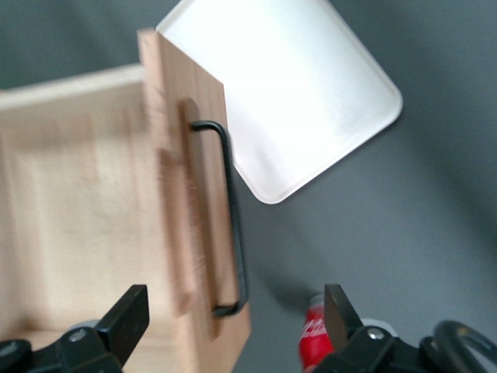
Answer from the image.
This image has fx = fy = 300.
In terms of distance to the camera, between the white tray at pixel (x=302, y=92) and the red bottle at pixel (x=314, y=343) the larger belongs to the white tray.
